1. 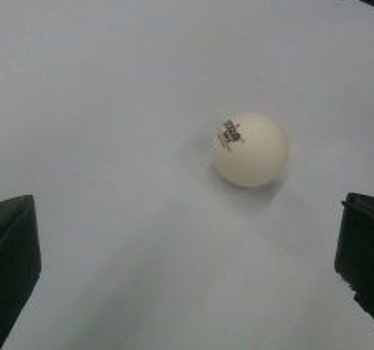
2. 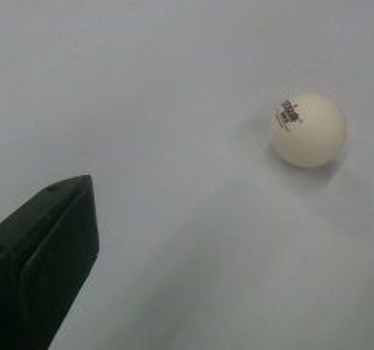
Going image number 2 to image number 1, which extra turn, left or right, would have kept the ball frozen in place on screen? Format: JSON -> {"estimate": "left"}
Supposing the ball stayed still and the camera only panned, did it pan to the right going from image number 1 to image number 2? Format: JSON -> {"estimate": "no"}
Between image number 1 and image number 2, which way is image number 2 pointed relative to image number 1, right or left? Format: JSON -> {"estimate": "left"}
